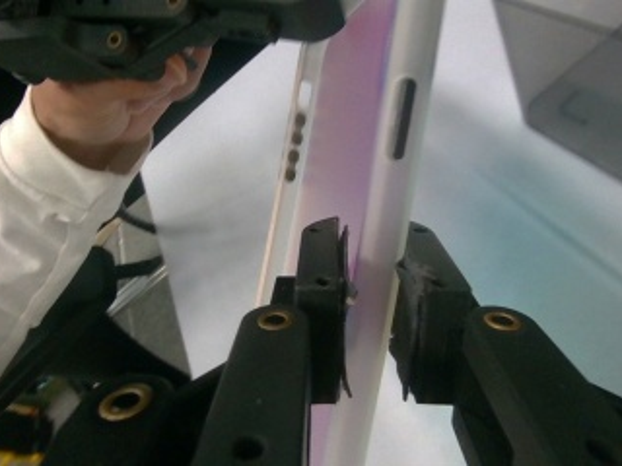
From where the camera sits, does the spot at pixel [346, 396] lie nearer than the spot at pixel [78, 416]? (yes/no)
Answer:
no
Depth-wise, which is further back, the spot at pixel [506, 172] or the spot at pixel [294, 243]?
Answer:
For the spot at pixel [506, 172] versus the spot at pixel [294, 243], the deeper object is the spot at pixel [506, 172].
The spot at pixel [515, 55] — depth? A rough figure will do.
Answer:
From the lens, the spot at pixel [515, 55] is about 8 in away.
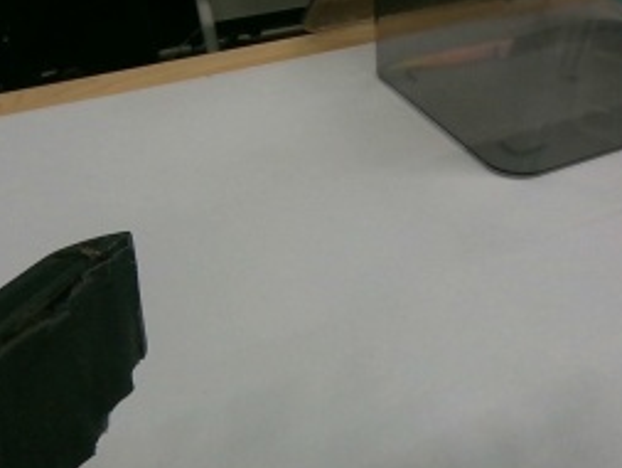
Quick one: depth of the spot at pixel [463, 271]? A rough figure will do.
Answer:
The spot at pixel [463, 271] has a depth from the camera of 9 in.
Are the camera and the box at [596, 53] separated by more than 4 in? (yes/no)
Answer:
yes
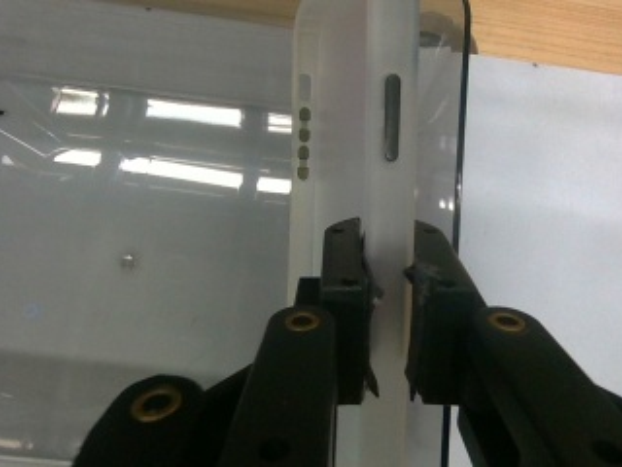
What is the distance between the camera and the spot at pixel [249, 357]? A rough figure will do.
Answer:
From where the picture was taken, the spot at pixel [249, 357] is about 7 in away.
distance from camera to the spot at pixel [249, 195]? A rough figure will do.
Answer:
The distance from the camera to the spot at pixel [249, 195] comes out to 8 in.
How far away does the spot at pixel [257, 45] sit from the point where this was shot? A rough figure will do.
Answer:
The spot at pixel [257, 45] lies at roughly 8 in from the camera.
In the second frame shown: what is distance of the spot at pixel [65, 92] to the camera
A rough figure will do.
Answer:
The photo places the spot at pixel [65, 92] at a depth of 17 in.
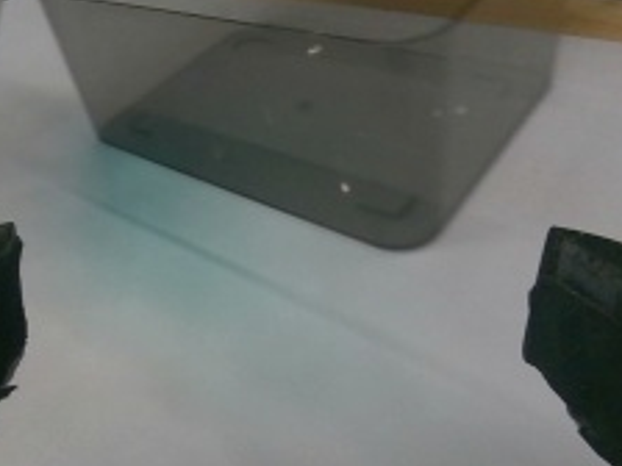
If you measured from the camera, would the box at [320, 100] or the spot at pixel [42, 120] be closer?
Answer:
Depth-wise, of the box at [320, 100] and the spot at pixel [42, 120], the nearer is the box at [320, 100].
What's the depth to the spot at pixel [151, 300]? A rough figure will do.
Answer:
Looking through the camera, the spot at pixel [151, 300] is about 10 in away.
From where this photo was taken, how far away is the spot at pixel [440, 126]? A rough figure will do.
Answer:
Relative to the camera, the spot at pixel [440, 126] sits at a depth of 9 in.
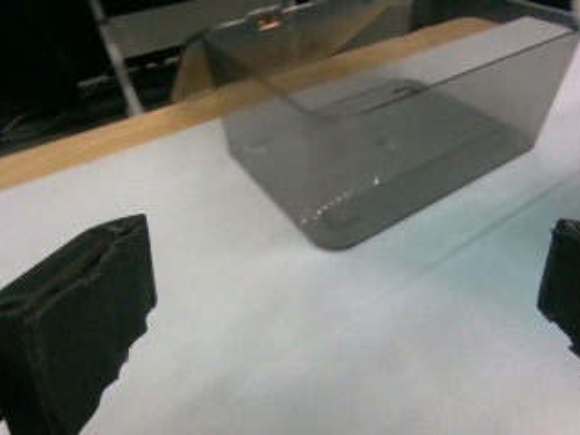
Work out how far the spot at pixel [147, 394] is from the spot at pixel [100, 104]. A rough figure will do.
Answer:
The spot at pixel [100, 104] lies at a distance from the spot at pixel [147, 394] of about 76 in.
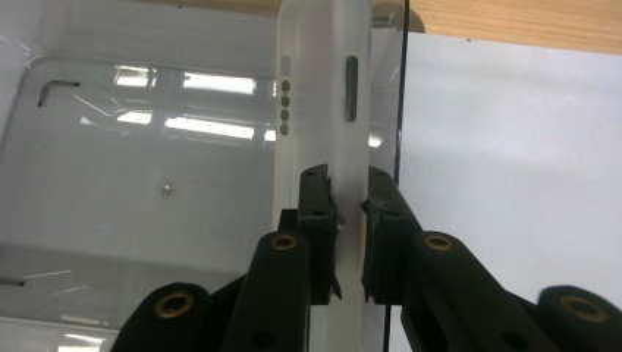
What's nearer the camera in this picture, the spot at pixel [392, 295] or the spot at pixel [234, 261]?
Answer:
Between the spot at pixel [234, 261] and the spot at pixel [392, 295], the nearer to the camera turns out to be the spot at pixel [392, 295].
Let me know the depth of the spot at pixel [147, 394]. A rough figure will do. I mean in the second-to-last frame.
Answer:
From the look of it, the spot at pixel [147, 394] is 8 in from the camera.
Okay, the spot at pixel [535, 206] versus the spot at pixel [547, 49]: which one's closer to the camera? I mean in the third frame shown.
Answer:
When the spot at pixel [535, 206] and the spot at pixel [547, 49] are compared by distance to the camera, the closer is the spot at pixel [535, 206].
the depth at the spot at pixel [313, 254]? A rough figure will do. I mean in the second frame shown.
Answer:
The camera is separated from the spot at pixel [313, 254] by 9 in.
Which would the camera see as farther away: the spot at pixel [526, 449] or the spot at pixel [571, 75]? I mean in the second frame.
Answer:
Of the two, the spot at pixel [526, 449] and the spot at pixel [571, 75], the farther is the spot at pixel [571, 75].
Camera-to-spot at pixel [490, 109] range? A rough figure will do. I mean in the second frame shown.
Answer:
Looking through the camera, the spot at pixel [490, 109] is about 10 in away.
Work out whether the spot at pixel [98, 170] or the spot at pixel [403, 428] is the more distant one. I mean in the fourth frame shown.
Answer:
In terms of distance to the camera, between the spot at pixel [98, 170] and the spot at pixel [403, 428] the larger belongs to the spot at pixel [98, 170].
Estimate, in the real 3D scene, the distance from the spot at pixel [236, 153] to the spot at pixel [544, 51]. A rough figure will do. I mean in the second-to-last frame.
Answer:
The spot at pixel [236, 153] and the spot at pixel [544, 51] are 9 in apart.
